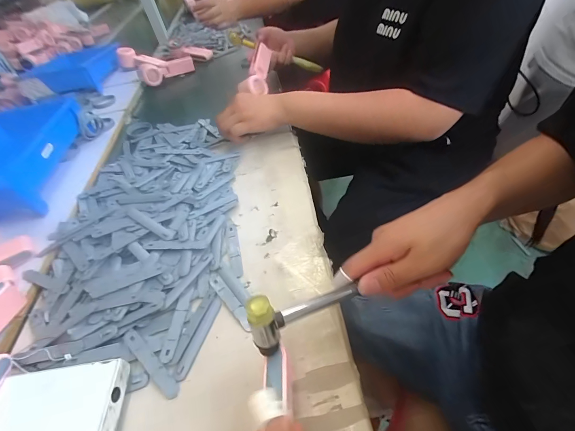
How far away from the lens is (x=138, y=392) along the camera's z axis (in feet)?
1.033

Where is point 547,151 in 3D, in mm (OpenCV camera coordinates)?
(293, -72, 332)

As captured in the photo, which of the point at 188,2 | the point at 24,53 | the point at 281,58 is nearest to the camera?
the point at 281,58

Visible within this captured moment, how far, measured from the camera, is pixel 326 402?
0.290 metres

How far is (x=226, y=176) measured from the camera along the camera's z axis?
1.775 feet

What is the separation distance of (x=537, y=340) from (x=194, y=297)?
0.383 metres

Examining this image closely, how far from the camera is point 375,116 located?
1.792 feet

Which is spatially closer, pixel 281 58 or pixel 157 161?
pixel 157 161

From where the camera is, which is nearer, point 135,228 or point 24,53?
point 135,228

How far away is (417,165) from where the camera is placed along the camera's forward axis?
68.0cm

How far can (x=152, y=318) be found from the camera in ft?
1.201

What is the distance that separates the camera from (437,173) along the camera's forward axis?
68.2 cm

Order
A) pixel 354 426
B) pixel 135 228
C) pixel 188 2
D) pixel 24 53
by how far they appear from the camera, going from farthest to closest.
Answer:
pixel 188 2
pixel 24 53
pixel 135 228
pixel 354 426

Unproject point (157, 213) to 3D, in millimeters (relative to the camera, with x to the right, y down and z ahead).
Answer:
(-206, -3, 466)

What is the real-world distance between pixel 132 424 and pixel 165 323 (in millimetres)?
103

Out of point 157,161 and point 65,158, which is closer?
point 157,161

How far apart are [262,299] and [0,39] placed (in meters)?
1.841

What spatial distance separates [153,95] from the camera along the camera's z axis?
2.985 feet

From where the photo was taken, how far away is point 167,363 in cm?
32.8

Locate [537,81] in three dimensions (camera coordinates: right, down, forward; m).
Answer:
(0.616, -0.330, 0.726)

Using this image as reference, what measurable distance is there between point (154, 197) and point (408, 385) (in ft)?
1.764

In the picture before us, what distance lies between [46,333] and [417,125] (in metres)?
0.650

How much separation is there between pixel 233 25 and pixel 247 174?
0.730 m
